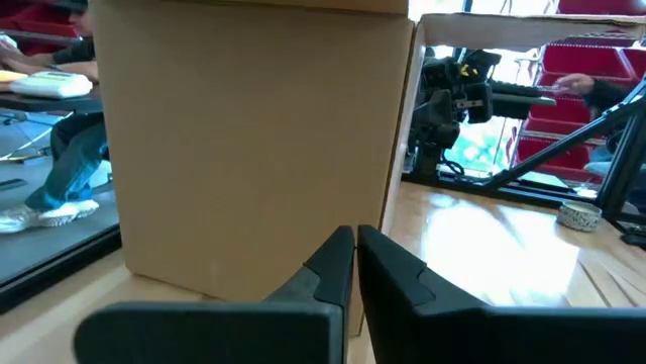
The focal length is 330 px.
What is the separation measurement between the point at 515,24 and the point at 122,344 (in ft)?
0.873

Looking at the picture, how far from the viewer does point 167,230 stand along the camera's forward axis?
325 millimetres

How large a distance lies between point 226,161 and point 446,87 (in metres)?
0.475

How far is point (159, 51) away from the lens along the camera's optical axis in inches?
10.40

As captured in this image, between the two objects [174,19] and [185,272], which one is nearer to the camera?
[174,19]

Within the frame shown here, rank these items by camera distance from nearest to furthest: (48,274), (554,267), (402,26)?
(402,26)
(48,274)
(554,267)

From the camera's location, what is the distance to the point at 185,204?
12.17 inches

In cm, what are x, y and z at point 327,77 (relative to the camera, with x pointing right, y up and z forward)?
(0.1, 7.9, 23.9)

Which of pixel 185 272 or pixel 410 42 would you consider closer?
pixel 410 42

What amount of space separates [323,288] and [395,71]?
19.6 centimetres

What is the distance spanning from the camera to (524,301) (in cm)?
40.3

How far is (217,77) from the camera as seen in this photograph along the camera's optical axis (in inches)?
10.20

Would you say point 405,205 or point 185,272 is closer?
point 185,272

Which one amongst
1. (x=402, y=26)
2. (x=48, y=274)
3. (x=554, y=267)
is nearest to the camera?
(x=402, y=26)

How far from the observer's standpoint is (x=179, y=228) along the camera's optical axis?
0.321 metres

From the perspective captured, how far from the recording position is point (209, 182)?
0.965ft

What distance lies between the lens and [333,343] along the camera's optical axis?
3.6 centimetres

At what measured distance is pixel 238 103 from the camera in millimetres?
262

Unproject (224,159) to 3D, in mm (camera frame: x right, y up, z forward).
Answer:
(-87, 23, 282)

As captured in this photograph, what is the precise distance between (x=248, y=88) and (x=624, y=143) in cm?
78.2

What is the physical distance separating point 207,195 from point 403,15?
8.57 inches

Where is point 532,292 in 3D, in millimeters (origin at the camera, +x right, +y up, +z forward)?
(270, -140, 424)

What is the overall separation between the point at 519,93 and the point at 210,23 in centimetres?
104.3
